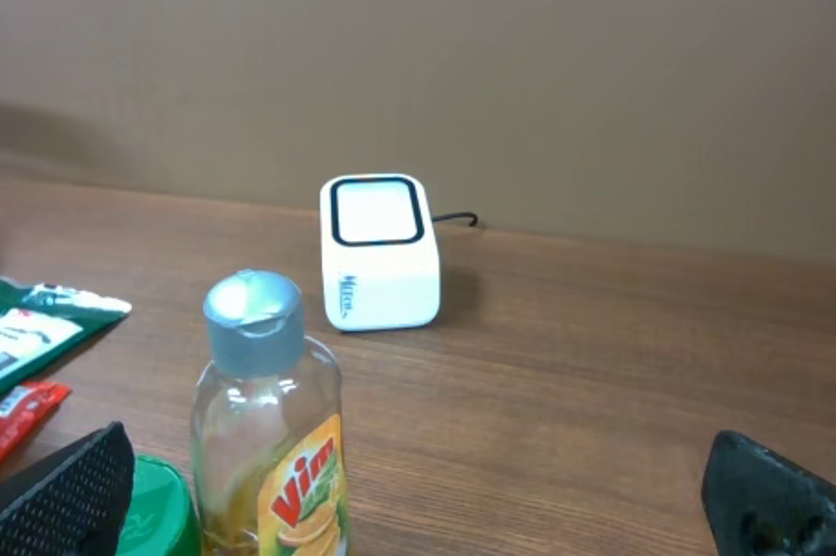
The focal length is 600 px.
### Which vertical direction in the frame gets the green lid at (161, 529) over to the bottle? Return JSON.
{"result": "up"}

### Which lateral side of the fingertips, as seen in the photo, is the bottle on? Return JSON.
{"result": "left"}

### The green lid stays where it is. Does the red printed packet need to be moved left or right to reach it? Return JSON.
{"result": "right"}

### Would you say the bottle is farther from the viewer than the red printed packet, or closer to the viewer? Return JSON.
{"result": "closer"}

### When the red printed packet is the comparison point, does the green lid sit farther from the camera or closer to it? Return JSON.
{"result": "closer"}

